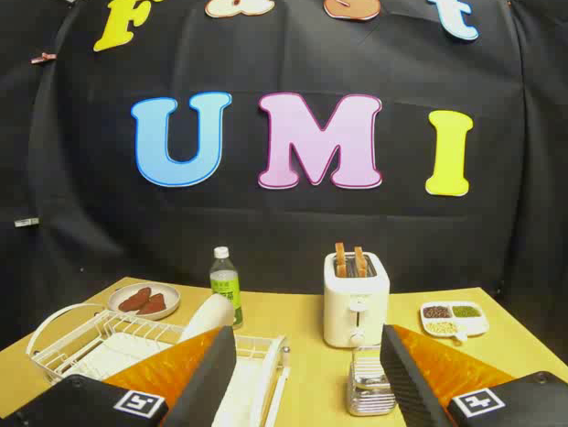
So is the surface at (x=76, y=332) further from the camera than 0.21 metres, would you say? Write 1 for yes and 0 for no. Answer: 1
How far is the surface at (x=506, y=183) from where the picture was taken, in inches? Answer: It's roughly 31.1 inches from the lens.
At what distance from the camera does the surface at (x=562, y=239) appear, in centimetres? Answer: It's 65.6 centimetres away.
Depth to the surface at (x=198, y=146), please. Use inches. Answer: The depth is 32.1 inches.
